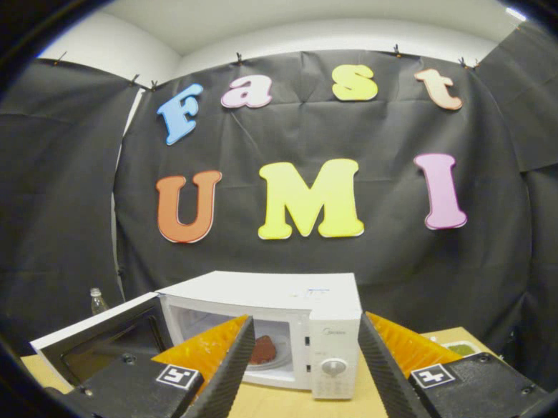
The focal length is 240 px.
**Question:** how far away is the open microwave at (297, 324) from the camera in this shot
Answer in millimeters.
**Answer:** It's roughly 342 mm from the lens.

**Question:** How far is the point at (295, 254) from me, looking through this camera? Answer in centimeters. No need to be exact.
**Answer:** It's about 75 cm away.

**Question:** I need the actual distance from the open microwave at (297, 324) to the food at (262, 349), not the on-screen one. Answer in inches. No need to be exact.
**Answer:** Looks like 8 in.

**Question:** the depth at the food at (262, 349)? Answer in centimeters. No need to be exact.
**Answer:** Somewhere near 46 cm.

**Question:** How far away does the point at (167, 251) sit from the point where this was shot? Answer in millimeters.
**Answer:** I'd estimate 802 mm.

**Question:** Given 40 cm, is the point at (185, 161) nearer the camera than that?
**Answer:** No

